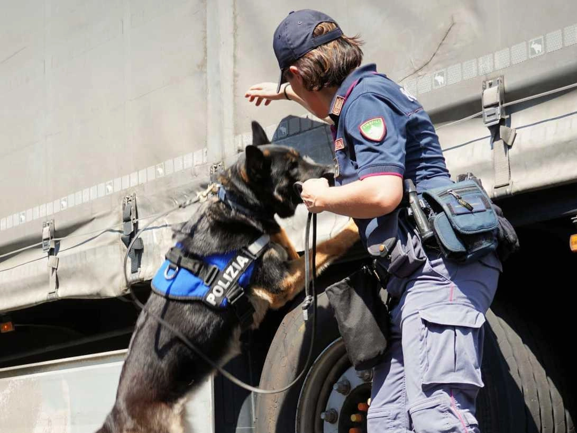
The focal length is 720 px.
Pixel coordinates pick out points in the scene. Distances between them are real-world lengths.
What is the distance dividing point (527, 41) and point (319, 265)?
4.57ft

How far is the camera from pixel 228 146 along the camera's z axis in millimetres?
3896

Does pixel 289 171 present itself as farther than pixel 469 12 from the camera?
Yes

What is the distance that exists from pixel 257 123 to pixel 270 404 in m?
1.40

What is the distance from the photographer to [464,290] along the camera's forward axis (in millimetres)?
2380

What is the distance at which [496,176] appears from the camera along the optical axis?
9.19 ft

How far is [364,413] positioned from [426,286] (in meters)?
1.19

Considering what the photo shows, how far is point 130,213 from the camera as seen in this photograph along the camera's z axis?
4273mm

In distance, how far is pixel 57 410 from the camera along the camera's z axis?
14.6ft

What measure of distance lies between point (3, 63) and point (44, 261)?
1.49 m

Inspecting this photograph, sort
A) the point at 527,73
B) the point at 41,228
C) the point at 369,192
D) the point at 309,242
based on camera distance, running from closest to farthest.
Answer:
the point at 369,192 < the point at 527,73 < the point at 309,242 < the point at 41,228

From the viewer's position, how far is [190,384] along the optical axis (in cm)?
380

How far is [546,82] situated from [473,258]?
30.7 inches

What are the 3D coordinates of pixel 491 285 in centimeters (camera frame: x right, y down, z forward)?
(69, 24, 247)

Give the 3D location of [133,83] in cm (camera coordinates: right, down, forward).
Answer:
(-92, -78, 428)

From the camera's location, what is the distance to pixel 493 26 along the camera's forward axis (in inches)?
110

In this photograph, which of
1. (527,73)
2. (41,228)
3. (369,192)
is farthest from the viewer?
(41,228)

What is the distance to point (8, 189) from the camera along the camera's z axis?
16.8 ft

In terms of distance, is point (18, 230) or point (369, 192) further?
point (18, 230)

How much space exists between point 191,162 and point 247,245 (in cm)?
67

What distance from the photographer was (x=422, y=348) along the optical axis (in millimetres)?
2326

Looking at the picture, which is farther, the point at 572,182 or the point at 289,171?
the point at 289,171

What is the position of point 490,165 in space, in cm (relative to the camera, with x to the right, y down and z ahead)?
(80, -20, 286)
